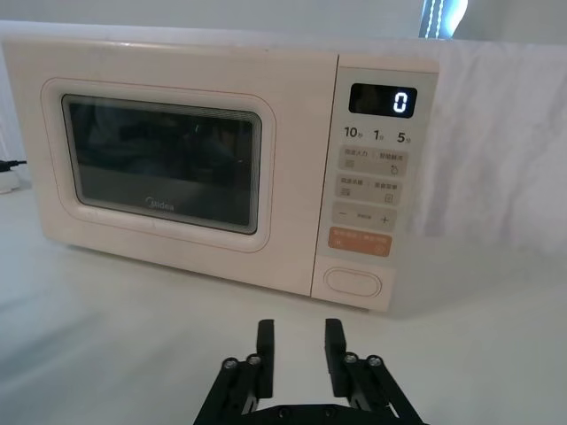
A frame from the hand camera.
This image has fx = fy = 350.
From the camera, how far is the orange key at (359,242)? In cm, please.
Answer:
Roughly 33.1 centimeters.
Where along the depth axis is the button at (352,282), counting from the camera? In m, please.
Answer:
Roughly 0.349 meters from the viewpoint.
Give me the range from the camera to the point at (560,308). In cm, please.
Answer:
Maybe 40.3 centimeters.
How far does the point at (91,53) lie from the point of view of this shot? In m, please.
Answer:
Its depth is about 0.330 meters.
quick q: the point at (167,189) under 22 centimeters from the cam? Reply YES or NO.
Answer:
NO
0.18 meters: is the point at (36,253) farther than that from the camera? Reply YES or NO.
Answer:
YES
